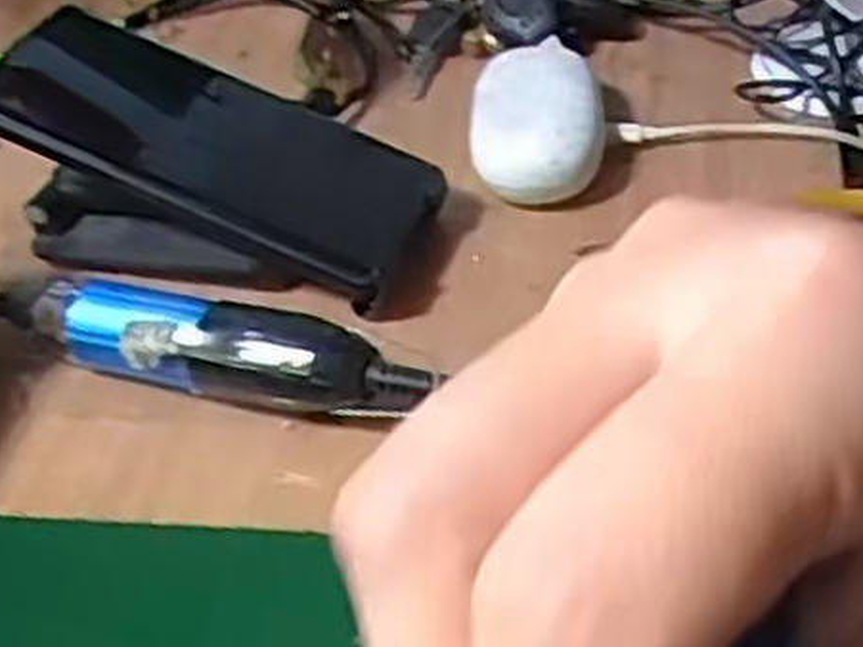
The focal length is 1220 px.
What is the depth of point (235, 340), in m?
0.397
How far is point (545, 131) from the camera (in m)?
0.507
